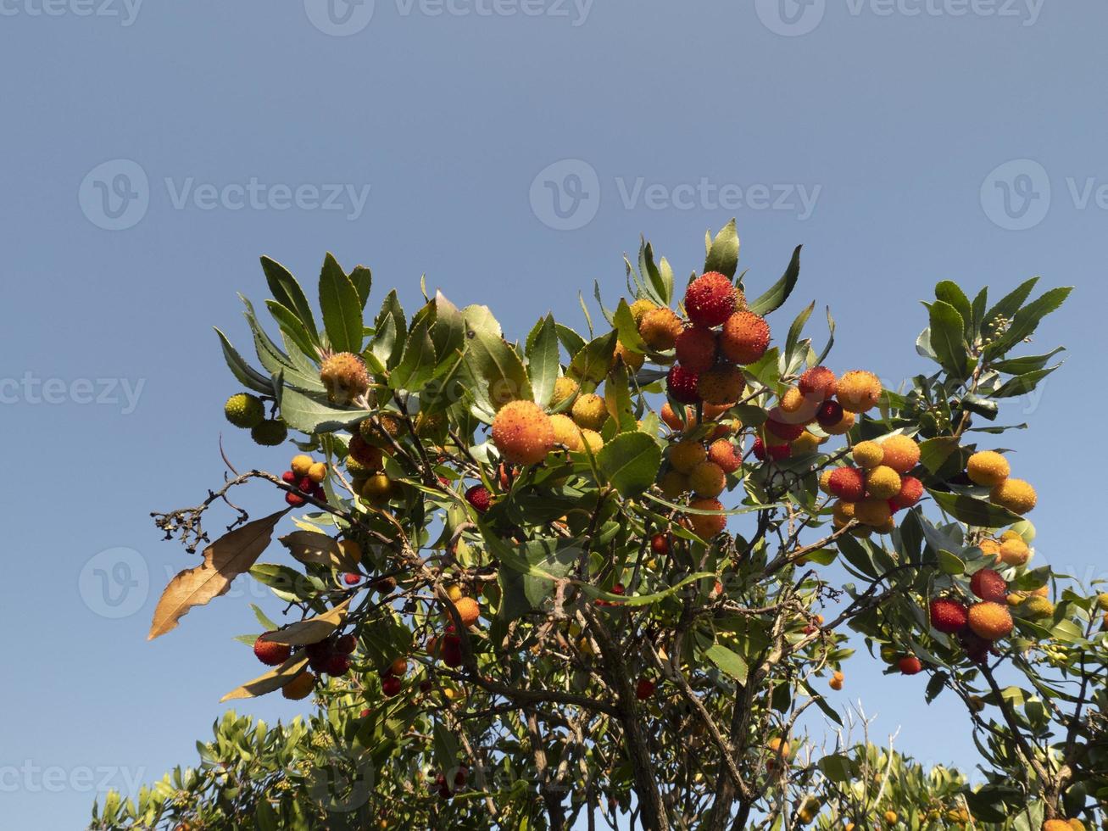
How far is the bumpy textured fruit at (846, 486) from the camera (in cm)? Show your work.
Endpoints: (827, 484), (864, 484)
True span ≈ 1.9 cm
Span in the image = 864 − 827 = 37 px
Focal length ≈ 720 px
Distance from the camera = focal length × true span / span in the image = 720 × 1.9 / 37 = 37.0 cm
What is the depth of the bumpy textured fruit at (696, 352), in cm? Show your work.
Endpoints: (698, 326), (698, 373)
True span ≈ 2.1 cm
Span in the image = 373 − 326 = 47 px
Distance from the camera = focal length × true span / span in the image = 720 × 2.1 / 47 = 32.2 cm
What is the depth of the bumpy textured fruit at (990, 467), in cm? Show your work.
Endpoints: (965, 469), (1010, 469)
True span ≈ 2.4 cm
Span in the image = 1010 − 965 = 45 px
Distance from the camera = focal length × true span / span in the image = 720 × 2.4 / 45 = 38.4 cm
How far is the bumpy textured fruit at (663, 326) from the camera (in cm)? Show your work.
Endpoints: (638, 329), (683, 329)
True span ≈ 2.1 cm
Span in the image = 683 − 638 = 45 px
Distance from the camera = focal length × true span / span in the image = 720 × 2.1 / 45 = 33.6 cm
